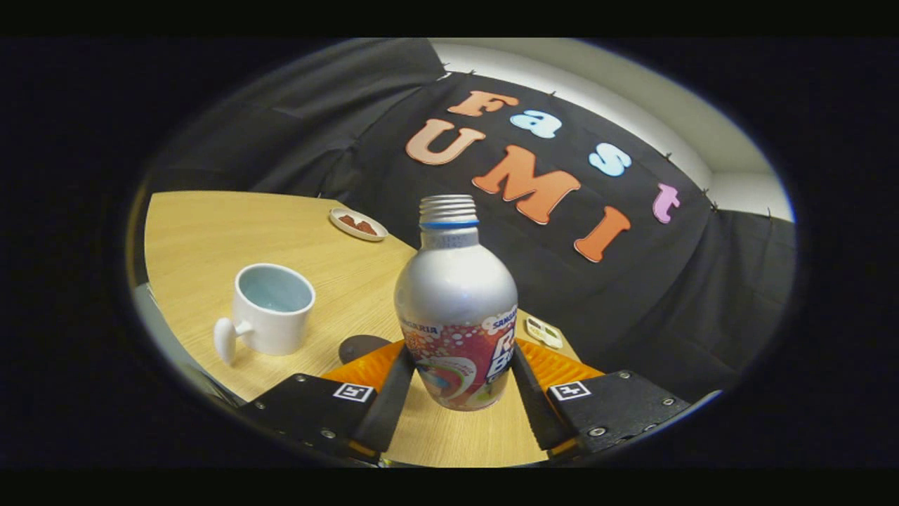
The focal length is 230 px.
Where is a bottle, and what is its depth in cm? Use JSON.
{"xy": [457, 309], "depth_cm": 9.6}
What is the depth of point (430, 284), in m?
0.100
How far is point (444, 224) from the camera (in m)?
0.103
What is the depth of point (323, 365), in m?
0.201
